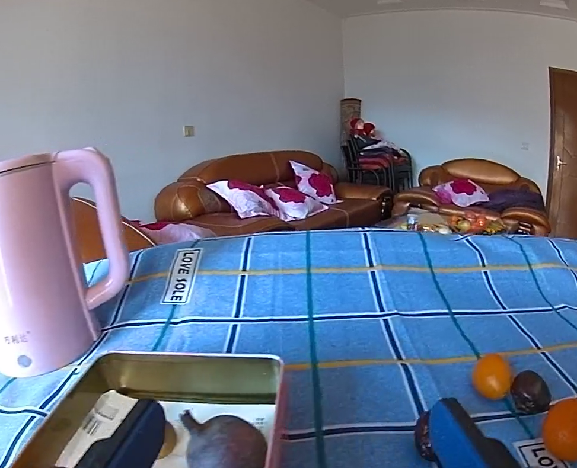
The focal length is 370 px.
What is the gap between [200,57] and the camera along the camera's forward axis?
8.929 feet

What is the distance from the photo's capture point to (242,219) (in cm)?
226.9

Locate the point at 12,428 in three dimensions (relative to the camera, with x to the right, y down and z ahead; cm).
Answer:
(-23.0, 14.4, 19.9)

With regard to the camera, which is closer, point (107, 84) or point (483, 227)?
point (483, 227)

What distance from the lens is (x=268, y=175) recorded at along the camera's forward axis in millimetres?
3040

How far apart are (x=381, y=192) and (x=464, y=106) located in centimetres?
160.8

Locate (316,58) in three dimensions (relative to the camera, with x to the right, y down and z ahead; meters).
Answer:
(0.323, -2.139, 4.004)

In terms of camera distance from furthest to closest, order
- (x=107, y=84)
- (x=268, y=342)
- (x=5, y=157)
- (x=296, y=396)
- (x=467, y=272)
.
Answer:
(x=107, y=84), (x=5, y=157), (x=467, y=272), (x=268, y=342), (x=296, y=396)

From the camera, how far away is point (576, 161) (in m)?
3.134

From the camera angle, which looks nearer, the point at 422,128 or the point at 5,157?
the point at 5,157

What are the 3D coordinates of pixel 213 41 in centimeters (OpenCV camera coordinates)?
(-64.2, -170.8, 280.0)

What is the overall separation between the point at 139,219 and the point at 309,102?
243.8 cm

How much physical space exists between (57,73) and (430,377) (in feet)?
8.235

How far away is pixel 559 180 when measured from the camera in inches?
129.87

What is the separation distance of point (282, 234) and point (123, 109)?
2285 millimetres

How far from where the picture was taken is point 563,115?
3.115 m

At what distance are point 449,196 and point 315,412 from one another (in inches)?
132.65

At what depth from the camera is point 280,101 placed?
3570 millimetres

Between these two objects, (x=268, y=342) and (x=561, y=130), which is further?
(x=561, y=130)

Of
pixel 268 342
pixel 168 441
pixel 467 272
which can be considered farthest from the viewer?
pixel 467 272

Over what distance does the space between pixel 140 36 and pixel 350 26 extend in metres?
3.074

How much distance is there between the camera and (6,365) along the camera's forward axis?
0.901ft

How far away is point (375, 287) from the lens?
0.407m
